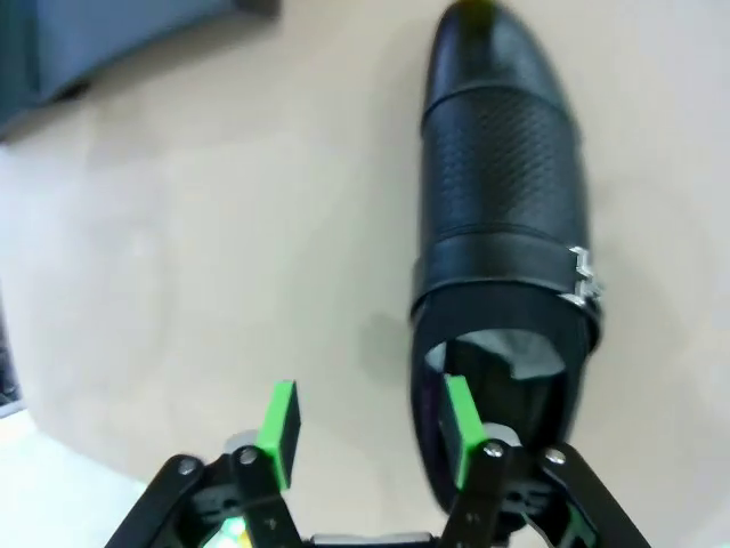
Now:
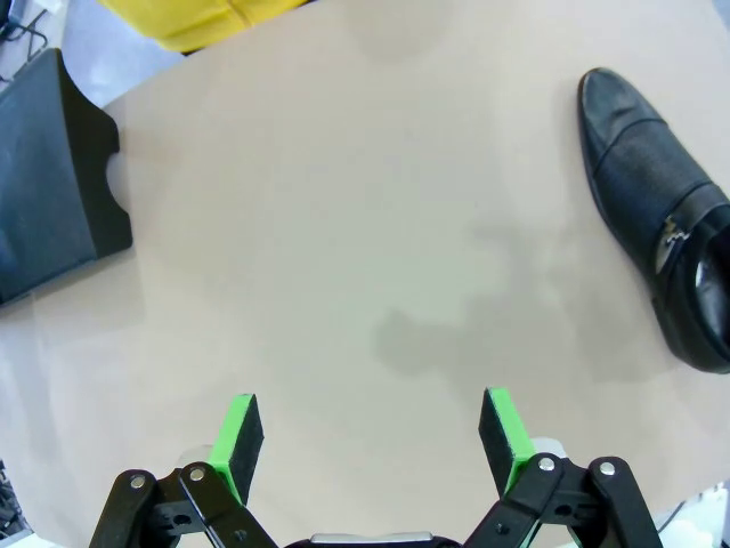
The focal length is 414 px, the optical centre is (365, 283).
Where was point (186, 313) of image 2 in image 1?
[367, 127]
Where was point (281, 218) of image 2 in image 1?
[562, 25]
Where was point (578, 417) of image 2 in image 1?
out of view
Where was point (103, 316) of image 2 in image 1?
[201, 123]
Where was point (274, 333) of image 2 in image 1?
hidden
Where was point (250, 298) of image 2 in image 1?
hidden
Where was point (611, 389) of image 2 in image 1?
out of view
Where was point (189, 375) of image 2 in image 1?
[349, 228]
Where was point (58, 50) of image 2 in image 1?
out of view
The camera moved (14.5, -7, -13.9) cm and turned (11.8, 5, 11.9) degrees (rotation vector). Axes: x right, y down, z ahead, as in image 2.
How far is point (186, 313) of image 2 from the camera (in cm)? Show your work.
Match in image 1: (367, 127)
Lens distortion: too large to triangulate
Depth ≈ 38.8 cm
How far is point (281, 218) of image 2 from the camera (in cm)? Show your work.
Match in image 1: (562, 25)
Lens distortion: too large to triangulate
Depth ≈ 36.8 cm
